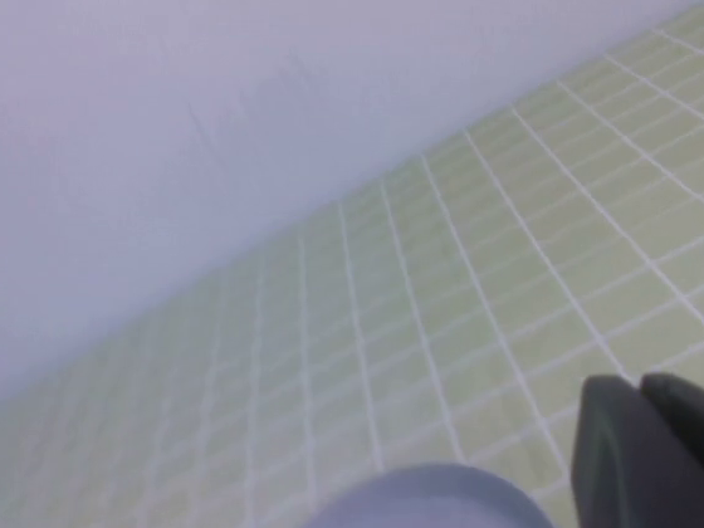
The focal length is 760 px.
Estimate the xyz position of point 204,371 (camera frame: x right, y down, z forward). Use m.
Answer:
(-0.122, 0.089, 0.625)

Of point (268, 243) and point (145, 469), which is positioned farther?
point (268, 243)

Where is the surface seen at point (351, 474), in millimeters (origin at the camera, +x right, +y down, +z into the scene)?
(0, 123, 443)

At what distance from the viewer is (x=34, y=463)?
0.632 meters

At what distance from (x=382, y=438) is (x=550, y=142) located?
0.322 m

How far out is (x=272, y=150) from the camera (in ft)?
2.322

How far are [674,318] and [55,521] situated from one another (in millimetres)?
437

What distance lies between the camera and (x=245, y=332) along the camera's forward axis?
649mm

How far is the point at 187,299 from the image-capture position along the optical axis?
752 mm

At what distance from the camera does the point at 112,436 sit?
2.003 feet

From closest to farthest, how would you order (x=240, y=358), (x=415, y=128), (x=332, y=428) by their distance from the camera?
1. (x=332, y=428)
2. (x=240, y=358)
3. (x=415, y=128)

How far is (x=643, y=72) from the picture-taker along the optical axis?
26.70 inches

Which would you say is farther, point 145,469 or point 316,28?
point 316,28

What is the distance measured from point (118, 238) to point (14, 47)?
184 mm

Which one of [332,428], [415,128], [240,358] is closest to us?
[332,428]

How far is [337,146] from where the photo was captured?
720 mm

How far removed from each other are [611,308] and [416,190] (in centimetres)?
28.8

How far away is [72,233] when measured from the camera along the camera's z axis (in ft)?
2.305

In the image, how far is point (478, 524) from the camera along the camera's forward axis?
0.367m

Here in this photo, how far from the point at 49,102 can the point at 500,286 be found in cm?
40.3

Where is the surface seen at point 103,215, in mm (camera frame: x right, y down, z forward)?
(-227, -44, 702)

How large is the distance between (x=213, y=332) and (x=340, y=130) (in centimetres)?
22.0
